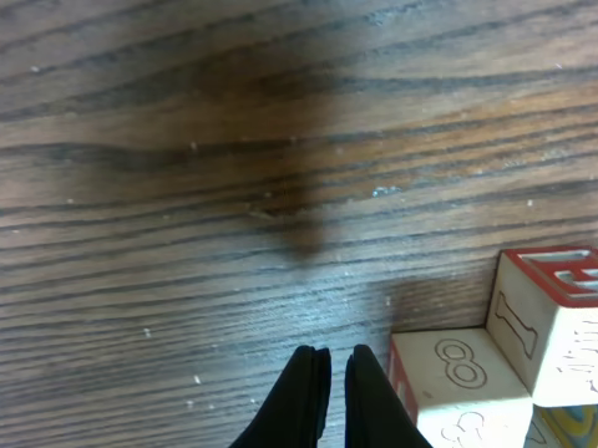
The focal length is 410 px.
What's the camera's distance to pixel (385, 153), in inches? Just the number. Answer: 4
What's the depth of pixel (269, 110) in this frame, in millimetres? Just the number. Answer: 98
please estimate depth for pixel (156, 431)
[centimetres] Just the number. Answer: 14
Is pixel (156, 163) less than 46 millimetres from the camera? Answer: Nope
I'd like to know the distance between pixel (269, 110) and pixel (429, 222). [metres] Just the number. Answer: 0.05
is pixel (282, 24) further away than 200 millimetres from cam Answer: Nope
